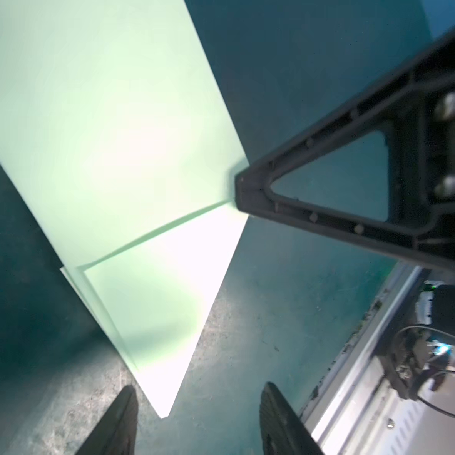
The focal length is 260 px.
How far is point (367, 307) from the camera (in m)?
0.258
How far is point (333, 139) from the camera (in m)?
0.091
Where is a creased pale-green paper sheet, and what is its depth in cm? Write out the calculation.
Location: (81, 77)
Opposite edges: (38, 223), (226, 111)
Size in pixels = sqrt((226 - 38)^2 + (223 - 111)^2) = 219 px
Real size: about 9.5 cm
Depth = focal length * real size / size in pixels = 260 * 9.5 / 219 = 11.3 cm
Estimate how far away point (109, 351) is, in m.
0.146
